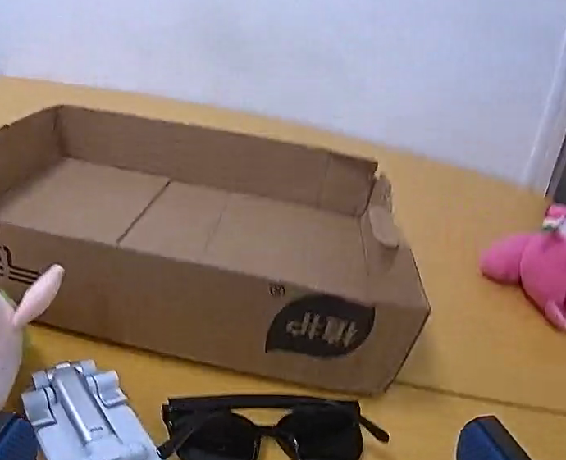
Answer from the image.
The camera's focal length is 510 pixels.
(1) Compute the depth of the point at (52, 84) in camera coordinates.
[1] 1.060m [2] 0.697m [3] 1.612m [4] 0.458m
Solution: 1
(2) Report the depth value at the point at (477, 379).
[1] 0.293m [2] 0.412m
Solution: 2
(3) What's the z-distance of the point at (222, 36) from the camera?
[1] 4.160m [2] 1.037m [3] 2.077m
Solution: 2
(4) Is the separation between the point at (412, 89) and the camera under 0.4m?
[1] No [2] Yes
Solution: 1
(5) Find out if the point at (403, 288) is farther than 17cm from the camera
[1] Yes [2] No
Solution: 1
